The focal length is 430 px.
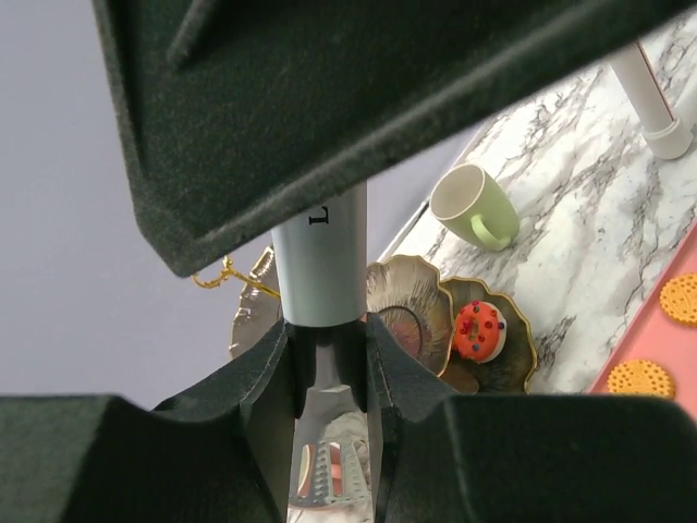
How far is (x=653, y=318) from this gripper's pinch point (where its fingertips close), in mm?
370

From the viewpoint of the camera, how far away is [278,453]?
97mm

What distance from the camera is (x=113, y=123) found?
53.5cm

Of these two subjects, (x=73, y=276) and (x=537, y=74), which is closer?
(x=537, y=74)

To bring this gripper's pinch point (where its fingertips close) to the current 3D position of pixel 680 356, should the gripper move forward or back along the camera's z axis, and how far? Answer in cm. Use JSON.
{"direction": "forward", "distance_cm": 21.0}

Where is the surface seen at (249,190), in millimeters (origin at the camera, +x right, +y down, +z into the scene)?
(-15, -11, 62)

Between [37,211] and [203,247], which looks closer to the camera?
[203,247]

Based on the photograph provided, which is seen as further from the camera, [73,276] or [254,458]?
[73,276]

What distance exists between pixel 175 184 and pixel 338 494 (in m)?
0.110

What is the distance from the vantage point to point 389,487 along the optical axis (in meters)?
0.060

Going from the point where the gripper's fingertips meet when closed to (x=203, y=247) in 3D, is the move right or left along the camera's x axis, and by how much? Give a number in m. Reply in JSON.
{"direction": "left", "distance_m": 0.018}

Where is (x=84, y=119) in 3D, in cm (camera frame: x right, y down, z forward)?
(-33.1, -18.2, 52.1)

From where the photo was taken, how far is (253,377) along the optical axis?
3.47 inches

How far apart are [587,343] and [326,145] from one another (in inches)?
17.73

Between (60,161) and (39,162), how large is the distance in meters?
0.022

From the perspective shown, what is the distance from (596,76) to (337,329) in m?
0.637

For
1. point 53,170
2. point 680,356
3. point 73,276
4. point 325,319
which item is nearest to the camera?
point 325,319

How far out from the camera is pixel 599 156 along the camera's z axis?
0.515 m

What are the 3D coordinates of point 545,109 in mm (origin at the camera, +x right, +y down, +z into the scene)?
(284, -231, 623)

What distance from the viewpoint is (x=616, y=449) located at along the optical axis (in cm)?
3.1

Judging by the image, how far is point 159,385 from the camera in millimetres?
702

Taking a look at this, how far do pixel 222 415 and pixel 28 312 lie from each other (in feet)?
2.215

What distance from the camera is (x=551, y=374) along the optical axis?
1.433 ft

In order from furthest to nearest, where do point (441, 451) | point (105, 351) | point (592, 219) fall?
point (105, 351)
point (592, 219)
point (441, 451)

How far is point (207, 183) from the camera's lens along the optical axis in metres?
0.064

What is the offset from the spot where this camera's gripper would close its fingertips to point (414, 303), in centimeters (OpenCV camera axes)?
(7.2, 2.0, 30.2)

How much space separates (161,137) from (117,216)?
1.947 feet
